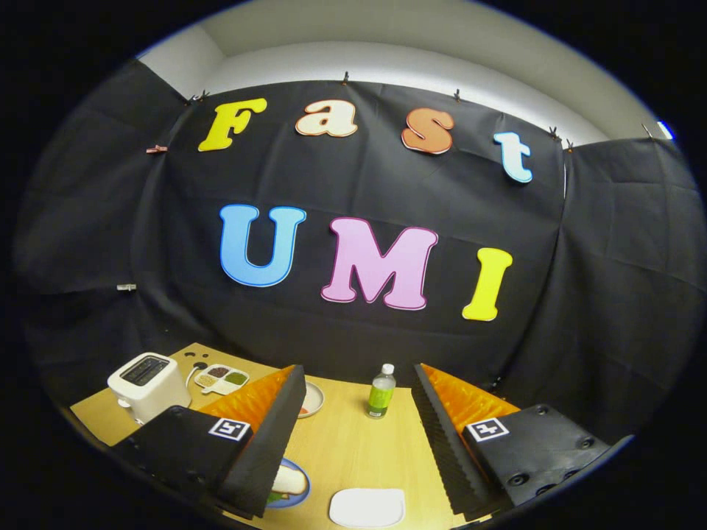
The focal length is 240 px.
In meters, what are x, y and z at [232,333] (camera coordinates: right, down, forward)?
(-0.480, 0.304, 0.830)

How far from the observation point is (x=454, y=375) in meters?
0.809

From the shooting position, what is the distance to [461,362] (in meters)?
0.803

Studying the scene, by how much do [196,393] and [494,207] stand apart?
48.08 inches

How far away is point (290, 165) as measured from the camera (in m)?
0.762

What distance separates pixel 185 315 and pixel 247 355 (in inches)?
14.07

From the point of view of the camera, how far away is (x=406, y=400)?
653 mm

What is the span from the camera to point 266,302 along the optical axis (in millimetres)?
808

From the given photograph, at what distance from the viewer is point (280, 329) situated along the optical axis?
814mm

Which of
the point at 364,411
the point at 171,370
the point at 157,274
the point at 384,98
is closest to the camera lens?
the point at 171,370

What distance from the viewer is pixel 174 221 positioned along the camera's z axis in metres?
0.799

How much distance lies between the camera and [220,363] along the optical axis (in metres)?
0.732

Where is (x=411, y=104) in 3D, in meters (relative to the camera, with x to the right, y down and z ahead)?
(0.215, -0.732, 0.728)

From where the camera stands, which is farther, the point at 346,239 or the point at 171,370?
the point at 346,239

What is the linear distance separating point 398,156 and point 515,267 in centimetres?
63.5

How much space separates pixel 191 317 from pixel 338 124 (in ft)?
3.496

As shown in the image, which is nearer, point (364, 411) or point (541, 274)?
point (364, 411)

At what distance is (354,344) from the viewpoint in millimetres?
807

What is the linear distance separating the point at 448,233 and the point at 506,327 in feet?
1.629

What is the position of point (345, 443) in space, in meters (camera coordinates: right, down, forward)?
(-0.026, 0.499, 0.434)

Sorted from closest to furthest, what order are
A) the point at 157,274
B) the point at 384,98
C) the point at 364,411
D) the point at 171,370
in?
the point at 171,370, the point at 364,411, the point at 384,98, the point at 157,274

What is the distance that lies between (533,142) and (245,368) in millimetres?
1597
